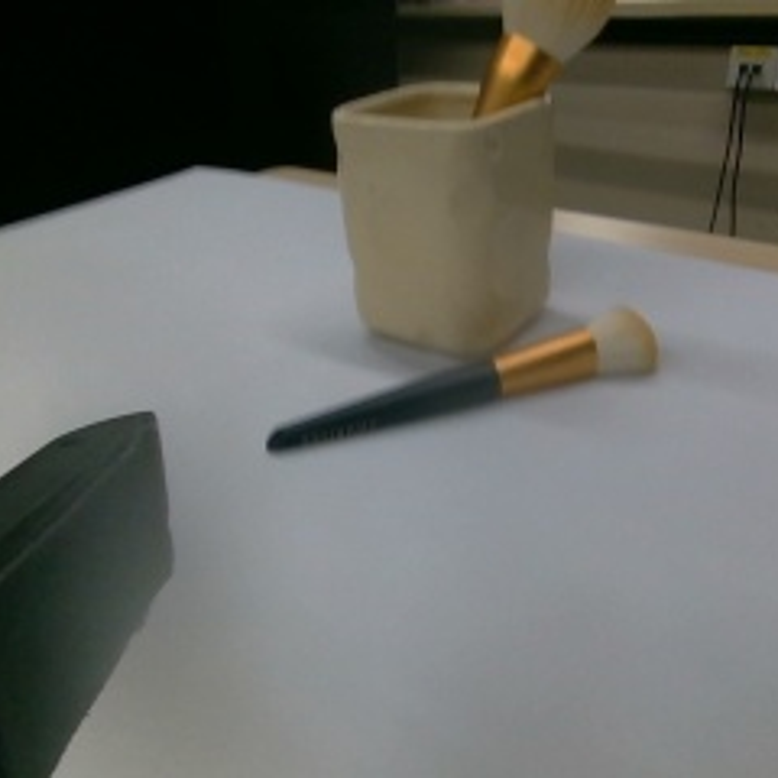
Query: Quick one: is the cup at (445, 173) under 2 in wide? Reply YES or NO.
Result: NO
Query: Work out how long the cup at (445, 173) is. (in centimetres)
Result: 13.5 cm
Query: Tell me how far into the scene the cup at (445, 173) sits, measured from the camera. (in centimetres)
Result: 28.2 cm
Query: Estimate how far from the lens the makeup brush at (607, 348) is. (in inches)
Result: 12.0 in
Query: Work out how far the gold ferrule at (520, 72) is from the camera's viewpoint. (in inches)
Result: 11.9 in
